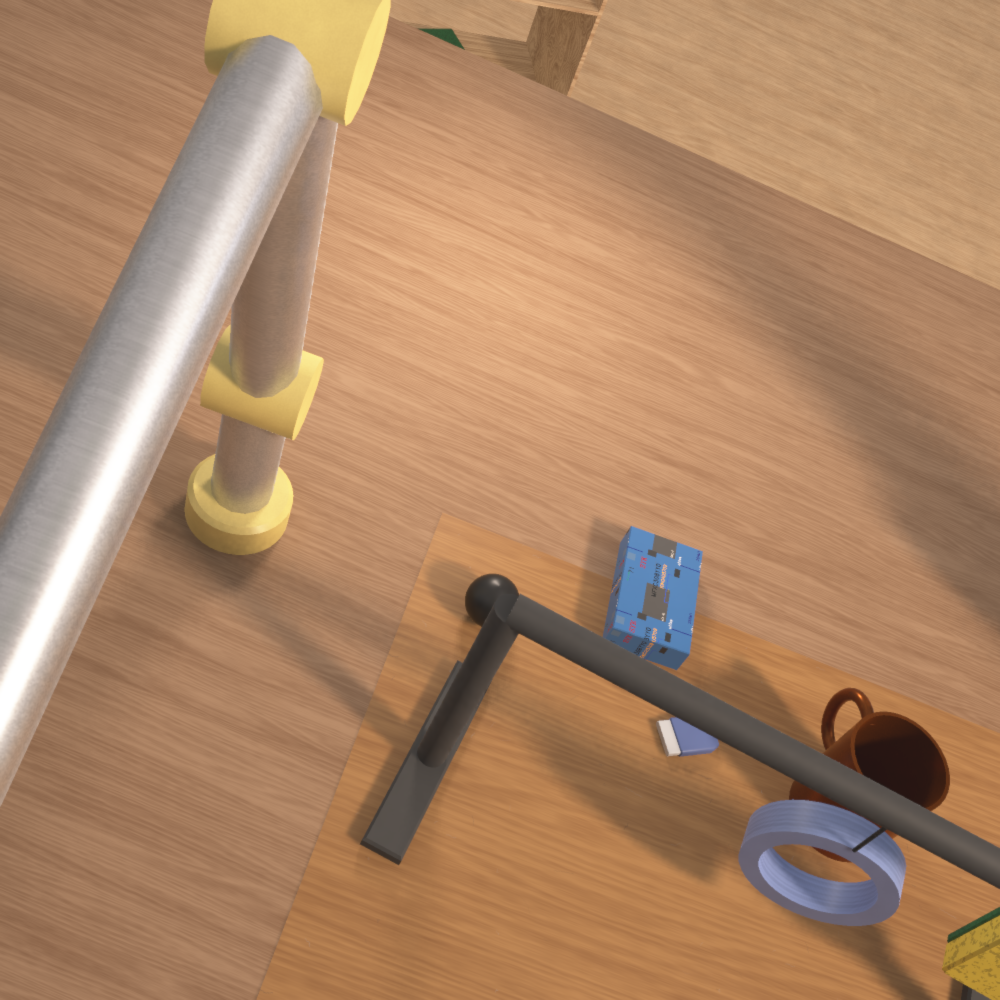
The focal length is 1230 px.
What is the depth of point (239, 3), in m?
0.52
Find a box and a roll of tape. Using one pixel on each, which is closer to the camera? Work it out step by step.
Box: at (654, 598), depth ≈ 98.9 cm
Roll of tape: at (834, 838), depth ≈ 75.4 cm
Compare the depths: 75.4 < 98.9
Closer to the camera: roll of tape
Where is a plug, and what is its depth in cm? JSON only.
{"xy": [684, 738], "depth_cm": 94.1}
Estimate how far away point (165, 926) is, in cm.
76.4
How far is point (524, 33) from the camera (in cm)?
282.3
